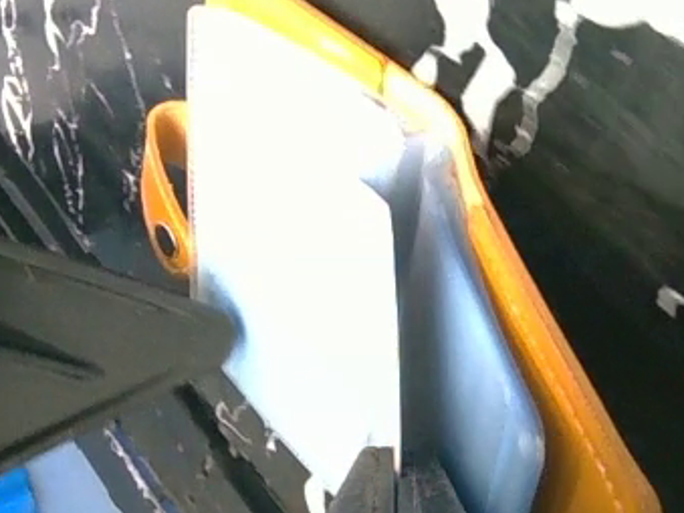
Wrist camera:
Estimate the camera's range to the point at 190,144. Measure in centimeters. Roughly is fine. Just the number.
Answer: 21
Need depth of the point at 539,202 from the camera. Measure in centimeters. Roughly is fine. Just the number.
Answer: 14
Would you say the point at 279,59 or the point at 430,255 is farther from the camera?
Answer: point at 279,59
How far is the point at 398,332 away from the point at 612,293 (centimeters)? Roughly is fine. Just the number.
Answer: 3
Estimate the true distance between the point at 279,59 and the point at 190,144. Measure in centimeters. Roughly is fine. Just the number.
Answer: 5
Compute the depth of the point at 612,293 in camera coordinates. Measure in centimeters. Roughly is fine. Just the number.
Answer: 14
